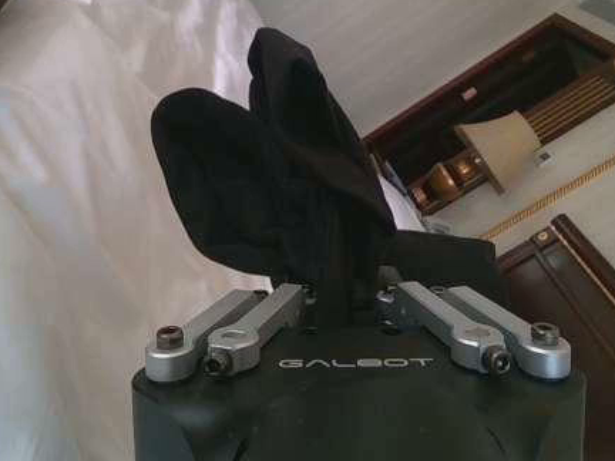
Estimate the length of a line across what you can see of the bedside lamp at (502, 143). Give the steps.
Physical size ≈ 32.5 cm
Opposite edges: (475, 162), (530, 126)
Apparent size = √((530 − 475)² + (162 − 126)²) = 66 px
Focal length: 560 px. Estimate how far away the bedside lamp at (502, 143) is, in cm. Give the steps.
Depth = focal length × physical size / apparent size = 560 × 32.5 / 66 = 275.8 cm
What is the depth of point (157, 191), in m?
0.48
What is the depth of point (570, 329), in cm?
224.2
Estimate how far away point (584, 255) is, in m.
2.41
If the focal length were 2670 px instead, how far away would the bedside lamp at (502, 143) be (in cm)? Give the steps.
Depth = focal length × physical size / apparent size = 2670 × 32.5 / 66 = 1314.8 cm
